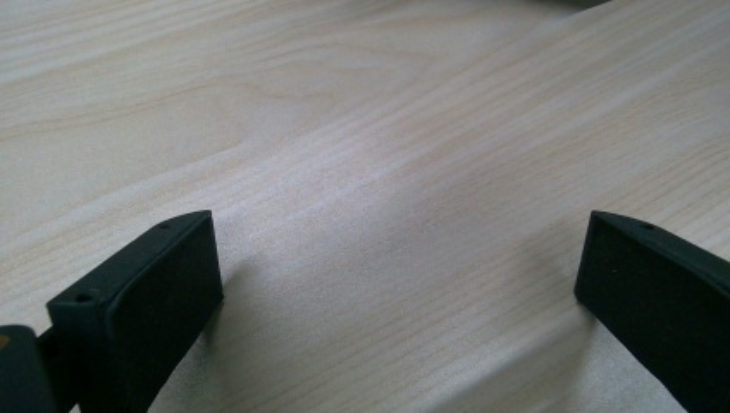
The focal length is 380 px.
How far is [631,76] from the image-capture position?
0.190m

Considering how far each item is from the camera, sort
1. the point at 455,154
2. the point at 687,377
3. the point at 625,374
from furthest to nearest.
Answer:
the point at 455,154 > the point at 625,374 > the point at 687,377

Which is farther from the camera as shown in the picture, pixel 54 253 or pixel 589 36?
pixel 589 36

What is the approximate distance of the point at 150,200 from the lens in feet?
0.505

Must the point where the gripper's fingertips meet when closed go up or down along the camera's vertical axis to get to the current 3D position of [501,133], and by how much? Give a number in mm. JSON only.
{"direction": "up", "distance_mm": 41}

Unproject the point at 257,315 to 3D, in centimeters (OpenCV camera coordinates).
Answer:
(-3.9, 3.9, 13.3)

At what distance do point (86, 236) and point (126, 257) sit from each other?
91mm

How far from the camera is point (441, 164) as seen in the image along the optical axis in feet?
0.540

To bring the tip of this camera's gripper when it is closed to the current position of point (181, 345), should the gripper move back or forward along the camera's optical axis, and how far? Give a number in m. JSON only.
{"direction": "back", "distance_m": 0.027}

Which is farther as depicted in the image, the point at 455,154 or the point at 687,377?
the point at 455,154

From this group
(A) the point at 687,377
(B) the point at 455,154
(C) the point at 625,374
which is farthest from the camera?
(B) the point at 455,154

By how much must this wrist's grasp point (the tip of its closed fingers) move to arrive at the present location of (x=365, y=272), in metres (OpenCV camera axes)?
(-0.009, 0.018, 0.030)

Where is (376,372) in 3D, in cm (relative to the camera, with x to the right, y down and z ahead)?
(0.4, 5.7, 12.8)

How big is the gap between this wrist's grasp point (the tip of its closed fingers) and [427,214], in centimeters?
4.4

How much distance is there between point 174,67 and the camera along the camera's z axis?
18.5 centimetres

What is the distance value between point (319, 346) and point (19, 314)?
0.104 m

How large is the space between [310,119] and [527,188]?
0.102 meters

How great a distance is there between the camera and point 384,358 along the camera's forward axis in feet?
0.427

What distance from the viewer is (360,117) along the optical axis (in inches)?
6.89

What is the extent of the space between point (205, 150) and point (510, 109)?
142 mm

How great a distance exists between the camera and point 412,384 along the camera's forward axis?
0.416 ft

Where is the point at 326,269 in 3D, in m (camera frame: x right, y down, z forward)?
(-0.015, 0.024, 0.143)

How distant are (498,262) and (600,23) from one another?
0.516 ft

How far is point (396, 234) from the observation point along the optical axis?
0.150 metres

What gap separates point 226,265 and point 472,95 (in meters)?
0.136

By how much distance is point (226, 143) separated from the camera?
0.167 metres
